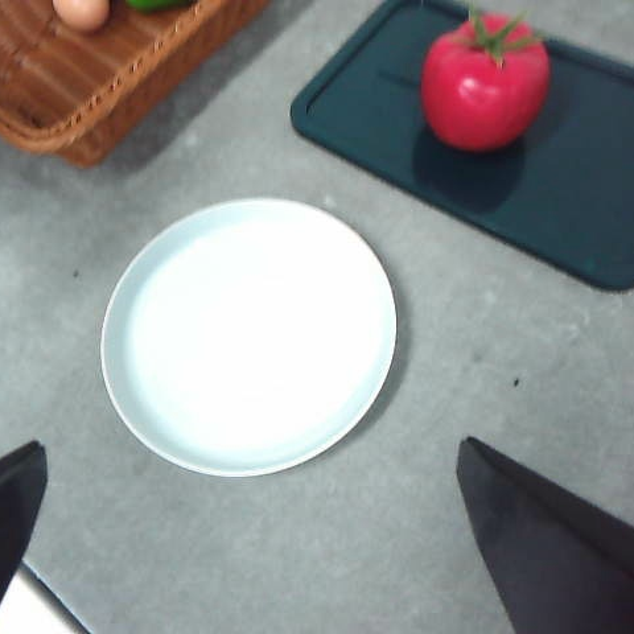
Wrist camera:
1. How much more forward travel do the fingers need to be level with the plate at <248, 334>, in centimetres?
About 24.9 cm along the axis.
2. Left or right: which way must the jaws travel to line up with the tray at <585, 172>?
Pretty sure it's right.
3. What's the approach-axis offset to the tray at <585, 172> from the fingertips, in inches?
Looks like 11.5 in.
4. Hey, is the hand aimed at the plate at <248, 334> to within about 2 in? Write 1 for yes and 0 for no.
0
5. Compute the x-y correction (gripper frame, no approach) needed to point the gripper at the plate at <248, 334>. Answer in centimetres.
You'd move 0.2 cm to the left and 7.8 cm down.
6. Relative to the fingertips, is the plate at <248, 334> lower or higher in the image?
The plate at <248, 334> is higher in the image.
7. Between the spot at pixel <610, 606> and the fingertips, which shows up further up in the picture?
In the picture, the fingertips appear further up.
